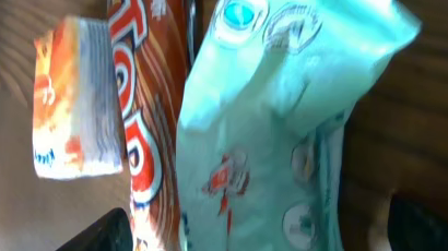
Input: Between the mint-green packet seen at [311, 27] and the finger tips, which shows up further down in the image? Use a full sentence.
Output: The finger tips are further down in the image.
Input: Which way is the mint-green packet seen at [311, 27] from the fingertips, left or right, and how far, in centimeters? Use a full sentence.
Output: For the fingers to line up with the mint-green packet seen at [311, 27], the hand should shift 1.1 cm right.
